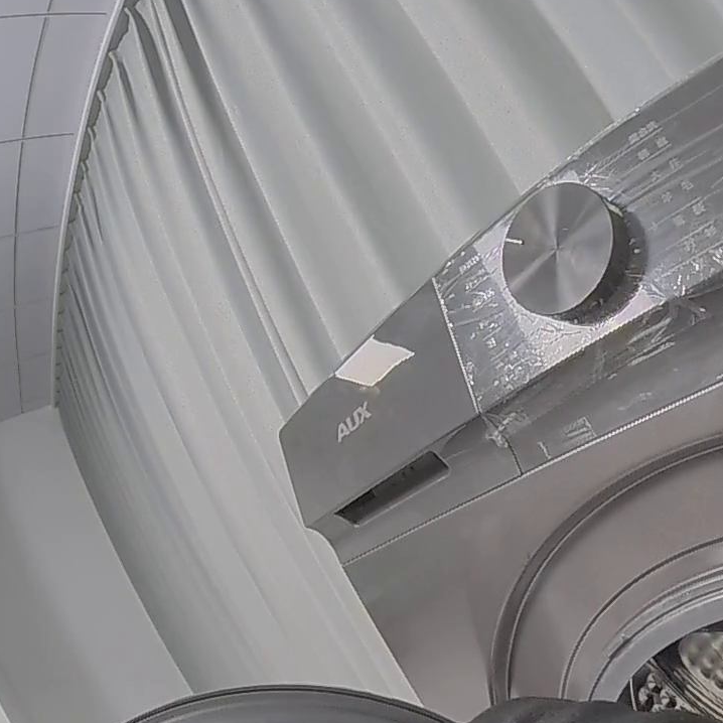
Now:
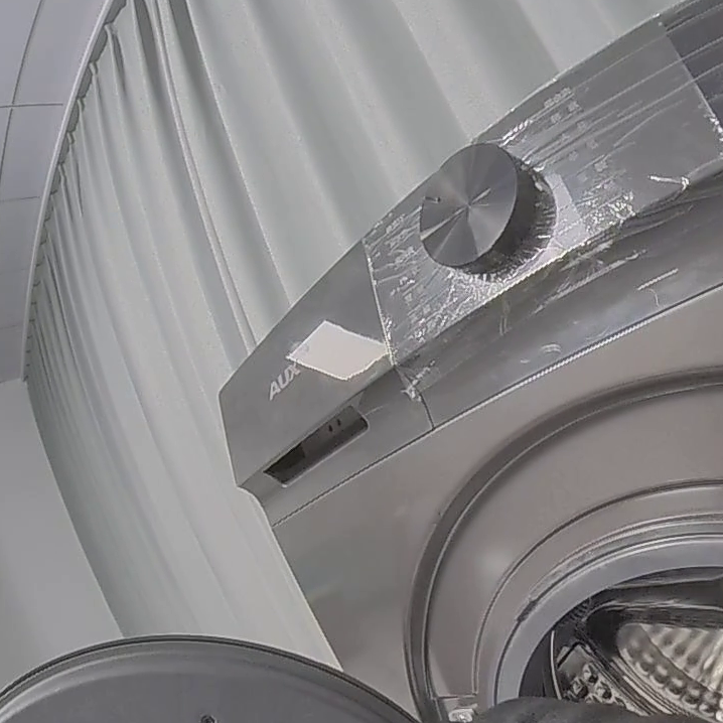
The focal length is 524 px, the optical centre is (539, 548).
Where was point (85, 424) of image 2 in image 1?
[120, 447]
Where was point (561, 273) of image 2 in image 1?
[661, 320]
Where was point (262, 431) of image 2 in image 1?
[331, 473]
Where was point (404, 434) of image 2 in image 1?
[489, 479]
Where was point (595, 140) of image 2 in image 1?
[690, 180]
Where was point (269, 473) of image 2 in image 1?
[340, 515]
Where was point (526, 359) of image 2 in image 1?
[622, 407]
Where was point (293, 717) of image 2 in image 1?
out of view
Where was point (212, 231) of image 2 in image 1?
[238, 252]
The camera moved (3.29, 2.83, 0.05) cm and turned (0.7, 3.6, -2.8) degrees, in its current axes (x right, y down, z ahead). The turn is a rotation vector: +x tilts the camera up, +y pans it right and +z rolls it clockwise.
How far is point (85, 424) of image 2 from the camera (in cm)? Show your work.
Match in image 1: (120, 447)
Lens distortion: too large to triangulate
Estimated depth ≈ 224.4 cm
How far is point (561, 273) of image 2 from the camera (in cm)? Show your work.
Match in image 1: (661, 320)
Lens distortion: too large to triangulate
Estimated depth ≈ 21.3 cm
